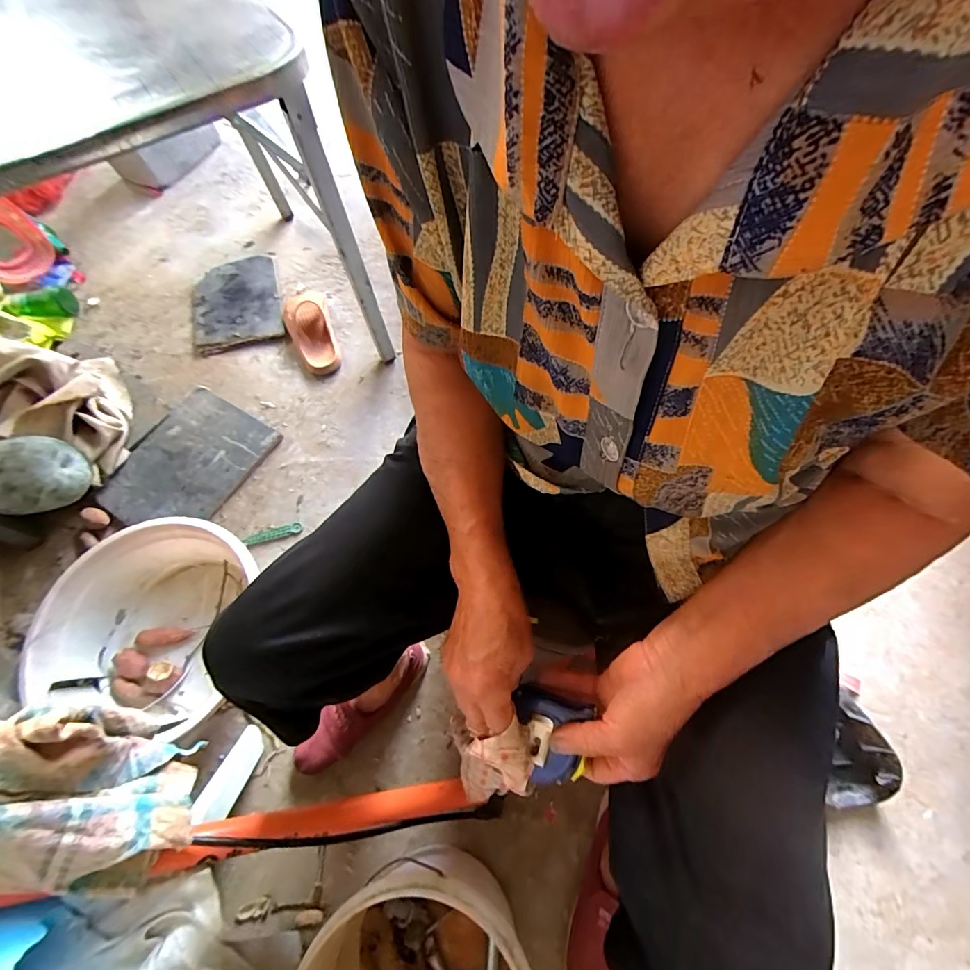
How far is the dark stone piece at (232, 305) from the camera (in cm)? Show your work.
Endpoints: (191, 314), (280, 297)
Physical size ≈ 21.7 cm
Size in the image = sqrt((280 - 191)^2 + (314 - 297)^2) = 91 px
Focal length ≈ 440 px
Distance = focal length * physical size / size in the image = 440 * 21.7 / 91 = 104.9 cm
